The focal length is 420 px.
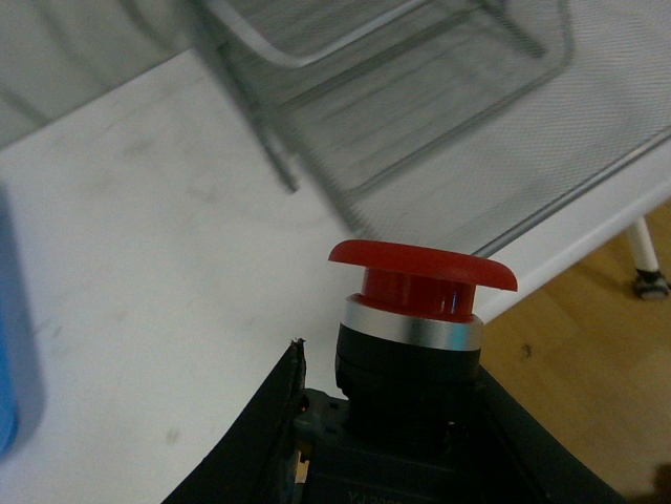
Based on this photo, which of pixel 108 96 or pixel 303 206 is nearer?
pixel 303 206

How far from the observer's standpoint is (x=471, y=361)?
3.22 inches

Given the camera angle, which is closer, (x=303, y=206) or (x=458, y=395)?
(x=458, y=395)

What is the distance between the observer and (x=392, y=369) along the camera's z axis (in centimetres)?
7.8

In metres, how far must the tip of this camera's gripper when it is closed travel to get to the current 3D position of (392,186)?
0.284

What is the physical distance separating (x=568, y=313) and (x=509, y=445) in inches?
41.39

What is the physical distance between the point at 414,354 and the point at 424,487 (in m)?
0.024

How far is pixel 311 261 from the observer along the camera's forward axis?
35.3 centimetres

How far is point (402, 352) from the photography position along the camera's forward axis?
3.07 inches

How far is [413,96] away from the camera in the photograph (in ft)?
1.363

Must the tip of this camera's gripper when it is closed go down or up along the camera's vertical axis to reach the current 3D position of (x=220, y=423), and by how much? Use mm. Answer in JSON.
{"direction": "down", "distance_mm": 100}

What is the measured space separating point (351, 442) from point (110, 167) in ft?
1.520

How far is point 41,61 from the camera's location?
0.438 metres

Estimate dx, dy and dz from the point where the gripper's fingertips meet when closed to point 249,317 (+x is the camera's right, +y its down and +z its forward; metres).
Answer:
(-0.079, 0.027, 0.239)

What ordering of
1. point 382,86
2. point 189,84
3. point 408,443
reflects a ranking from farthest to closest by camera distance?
point 189,84 → point 382,86 → point 408,443

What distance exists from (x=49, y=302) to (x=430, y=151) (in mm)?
374

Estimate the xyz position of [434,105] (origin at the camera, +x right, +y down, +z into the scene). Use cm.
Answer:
(9.6, -14.8, 40.5)

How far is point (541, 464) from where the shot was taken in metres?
0.065

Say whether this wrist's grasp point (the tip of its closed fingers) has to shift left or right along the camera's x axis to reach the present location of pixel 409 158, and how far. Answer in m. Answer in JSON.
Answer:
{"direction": "right", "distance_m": 0.058}

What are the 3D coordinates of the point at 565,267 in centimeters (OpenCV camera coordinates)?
(17.6, 0.7, 31.8)

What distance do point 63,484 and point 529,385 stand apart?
904 millimetres

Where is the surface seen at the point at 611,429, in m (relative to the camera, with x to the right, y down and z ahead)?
(0.585, 0.363, 0.876)

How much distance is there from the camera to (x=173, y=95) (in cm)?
48.2

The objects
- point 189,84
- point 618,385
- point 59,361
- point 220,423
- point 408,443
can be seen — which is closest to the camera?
point 408,443

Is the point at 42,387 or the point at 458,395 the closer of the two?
the point at 458,395

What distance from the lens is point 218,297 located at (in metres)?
0.354

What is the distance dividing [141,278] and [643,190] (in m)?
0.421
